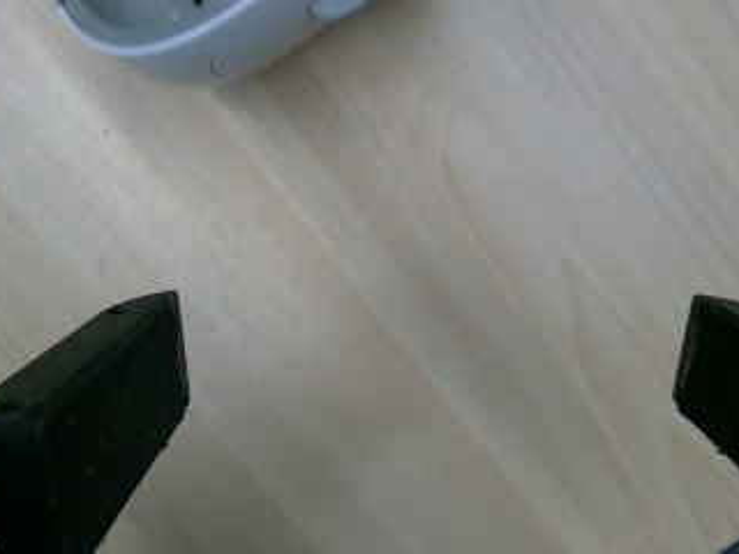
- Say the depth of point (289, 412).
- I'd say 0.199 meters.
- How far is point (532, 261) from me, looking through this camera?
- About 0.191 meters from the camera.
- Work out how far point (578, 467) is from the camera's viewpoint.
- About 0.203 meters.
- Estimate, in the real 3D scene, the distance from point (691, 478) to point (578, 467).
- They're about 0.049 meters apart.
